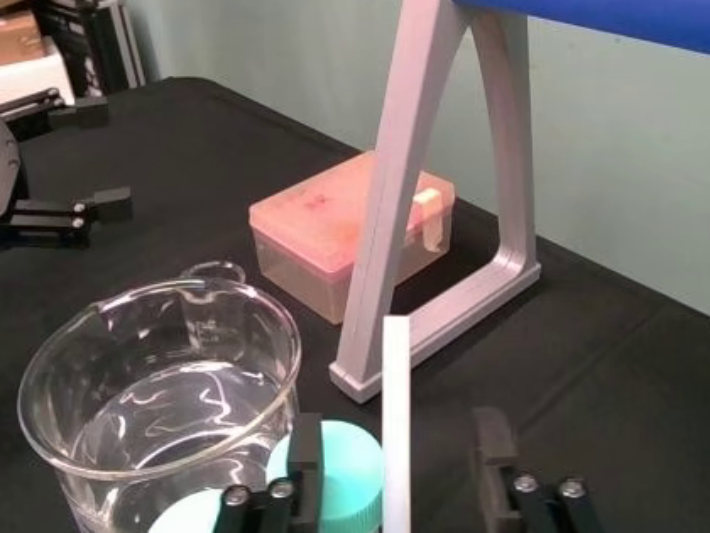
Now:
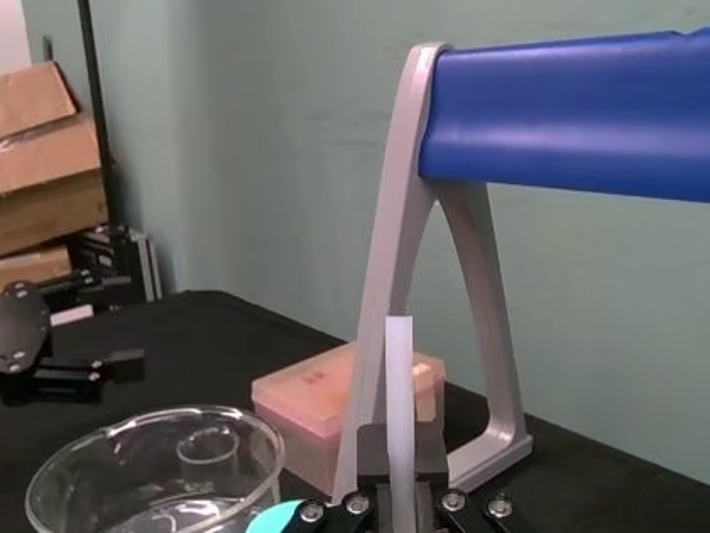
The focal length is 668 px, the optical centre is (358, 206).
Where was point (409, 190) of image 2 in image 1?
[439, 17]
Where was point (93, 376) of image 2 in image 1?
[77, 222]
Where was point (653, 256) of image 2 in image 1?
[679, 57]
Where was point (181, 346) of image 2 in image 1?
[168, 146]
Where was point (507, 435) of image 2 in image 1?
[517, 265]
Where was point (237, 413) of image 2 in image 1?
[245, 285]
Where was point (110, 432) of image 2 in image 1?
[103, 307]
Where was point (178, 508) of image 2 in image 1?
[184, 376]
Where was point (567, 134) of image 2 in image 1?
out of view
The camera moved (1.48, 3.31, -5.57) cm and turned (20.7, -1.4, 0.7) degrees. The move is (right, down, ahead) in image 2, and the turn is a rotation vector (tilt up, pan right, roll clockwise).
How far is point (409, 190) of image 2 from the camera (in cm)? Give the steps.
In image 1: (439, 17)
Lens distortion: small
Corrected for the turn = (439, 17) rotated by (-20.7, 1.4, -0.7) degrees = (452, 262)
Disparity in y = 262 - 190 = 72 px
Pixels from centre = 262 - 206 = 56 px
Depth = (focal length * move down - pixels from centre * move ahead) / disparity = (668 * 3.31 - 56 * (-5.57)) / 72 = (2211.08 - (-311.92)) / 72 = 2523 / 72 = 35.0 cm
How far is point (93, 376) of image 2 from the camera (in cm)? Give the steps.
In image 1: (77, 222)
Lens distortion: small
Corrected for the turn = (77, 222) rotated by (-20.7, 1.4, -0.7) degrees = (77, 479)
Disparity in y = 479 - 376 = 103 px
Pixels from centre = 479 - 206 = 273 px
Depth = (focal length * move down - pixels from centre * move ahead) / disparity = (668 * 3.31 - 273 * (-5.57)) / 103 = (2211.08 - (-1520.61)) / 103 = 3731.69 / 103 = 36.2 cm
